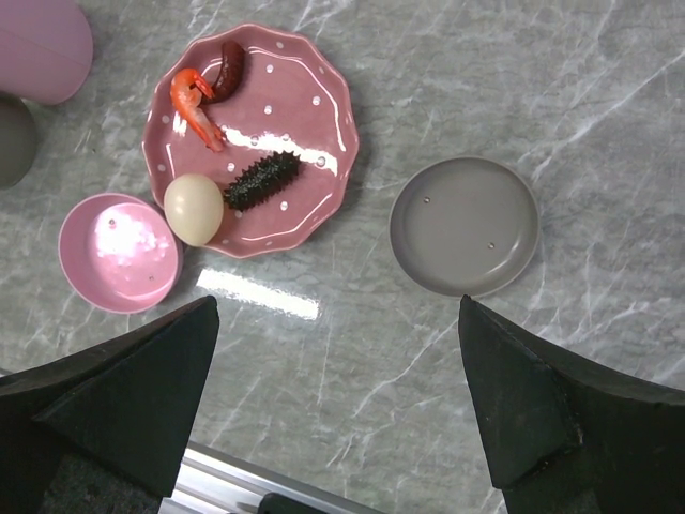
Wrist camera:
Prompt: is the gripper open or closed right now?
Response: it's open, with a wide gap between its jaws.

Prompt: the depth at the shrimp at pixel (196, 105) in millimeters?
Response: Its depth is about 364 millimetres.

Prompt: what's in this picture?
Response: a pink scalloped plate with an egg, a shrimp, a dark red sausage-like piece and a dark spiky item sits on a grey marbled surface, near a small pink bowl, a round grey dish and a gripper's dark jaws.

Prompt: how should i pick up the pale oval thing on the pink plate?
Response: grip it gently around its sides, since it's smooth and rounded and could slip or roll.

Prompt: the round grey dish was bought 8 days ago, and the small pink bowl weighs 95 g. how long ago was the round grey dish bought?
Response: 8 days ago

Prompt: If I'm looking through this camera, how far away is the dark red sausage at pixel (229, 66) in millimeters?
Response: 354 millimetres, roughly.

